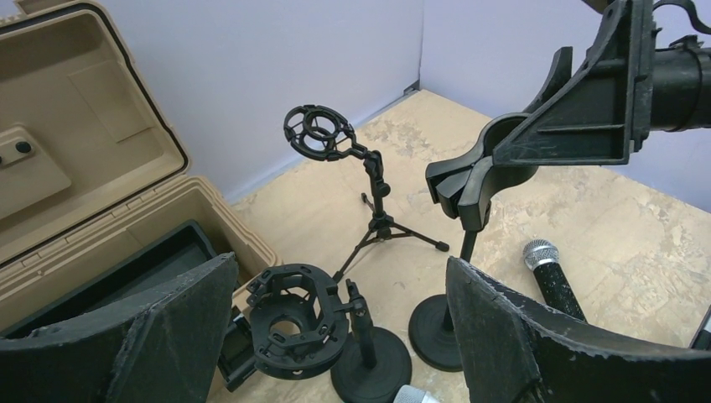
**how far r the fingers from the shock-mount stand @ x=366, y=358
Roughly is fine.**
The gap from the gripper tips to the shock-mount stand @ x=366, y=358 is around 34 cm.

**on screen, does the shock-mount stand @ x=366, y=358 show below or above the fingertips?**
The shock-mount stand @ x=366, y=358 appears below the fingertips in the frame.

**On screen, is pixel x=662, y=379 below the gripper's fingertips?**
Yes.

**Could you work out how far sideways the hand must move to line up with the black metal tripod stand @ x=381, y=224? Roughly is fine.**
Relative to the jaws, the side-to-side position of the black metal tripod stand @ x=381, y=224 is 4 cm right.

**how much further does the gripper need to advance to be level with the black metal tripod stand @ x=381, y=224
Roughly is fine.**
For the fingertips to be even with the black metal tripod stand @ x=381, y=224, the arm must advance 28 cm.

